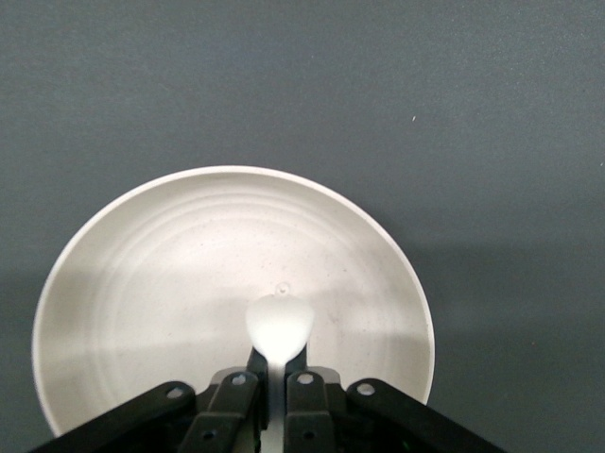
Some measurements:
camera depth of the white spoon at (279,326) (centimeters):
14.5
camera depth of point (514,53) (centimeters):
18.4
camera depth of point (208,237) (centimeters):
19.3
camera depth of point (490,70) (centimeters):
18.5
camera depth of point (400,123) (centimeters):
18.9
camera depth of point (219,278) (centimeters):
19.7
